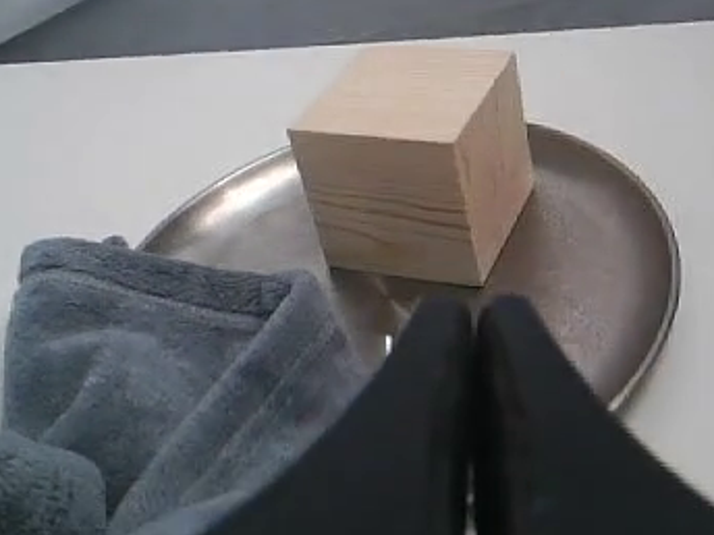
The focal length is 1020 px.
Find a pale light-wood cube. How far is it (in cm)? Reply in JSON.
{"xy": [412, 152], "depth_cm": 43.2}
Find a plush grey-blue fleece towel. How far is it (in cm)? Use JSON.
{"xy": [167, 384], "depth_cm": 41.0}
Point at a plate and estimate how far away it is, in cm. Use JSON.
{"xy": [592, 249], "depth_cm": 47.4}
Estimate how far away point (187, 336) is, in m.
0.451
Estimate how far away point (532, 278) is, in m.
0.465
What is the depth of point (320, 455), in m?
0.080
